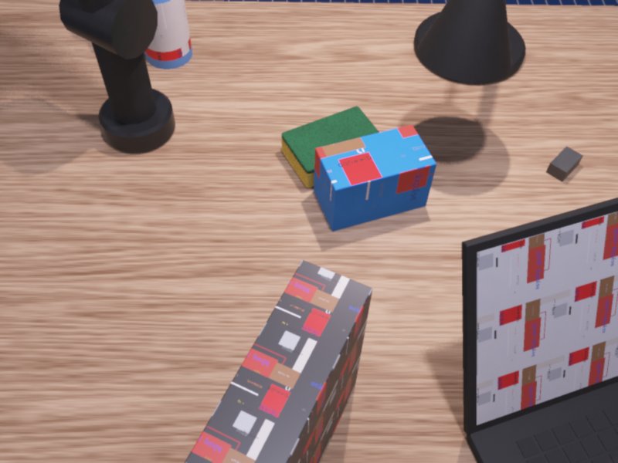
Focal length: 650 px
which is nearer, the spot at pixel (597, 346) or the block seen at (564, 163)

The spot at pixel (597, 346)

Answer this for the image: the box seen at (372, 177) closer to the camera than the spot at pixel (239, 38)? Answer yes or no.

Yes

Is the spot at pixel (348, 286) more in the foreground than the spot at pixel (504, 425)? Answer yes or no.

Yes

Based on this photo, what's the distance between the block seen at (564, 163) and the box seen at (372, 177)? No need to be exact.

27 centimeters

Depth estimate for the spot at pixel (448, 351), please. No need to be exact.

67 centimeters

How far back from the lens is the spot at pixel (538, 408)? No need to be exact.

62 centimeters

The spot at pixel (173, 265) is how far from the camera? No need to be exact.

73 centimeters

how far between the spot at pixel (239, 38) and the spot at pixel (173, 265)
No need to be exact.

41 centimeters

